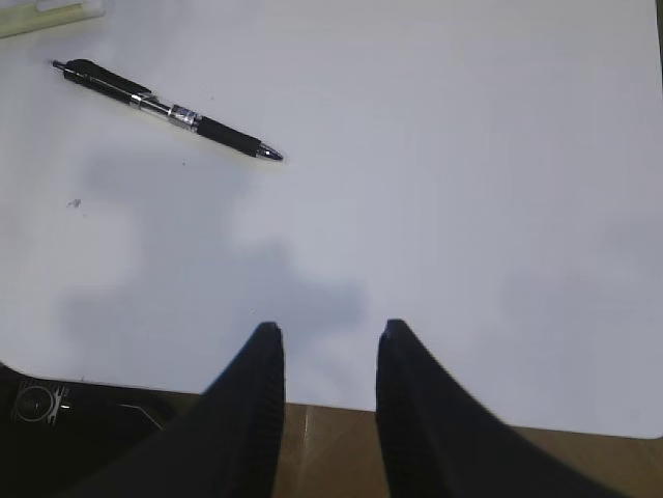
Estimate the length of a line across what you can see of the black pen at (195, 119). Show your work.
Actual size ≈ 14.9 cm
Opposite edges: (56, 60), (282, 156)
Size in pixels = √((282 − 56)² + (156 − 60)²) = 246 px
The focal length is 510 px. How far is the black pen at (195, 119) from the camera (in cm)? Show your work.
Depth = focal length × actual size / size in pixels = 510 × 14.9 / 246 = 30.9 cm
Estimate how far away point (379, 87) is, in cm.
34.5
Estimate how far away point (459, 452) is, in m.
0.07
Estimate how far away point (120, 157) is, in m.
0.30
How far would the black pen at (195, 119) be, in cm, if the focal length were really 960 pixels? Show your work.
Depth = focal length × actual size / size in pixels = 960 × 14.9 / 246 = 58.1 cm
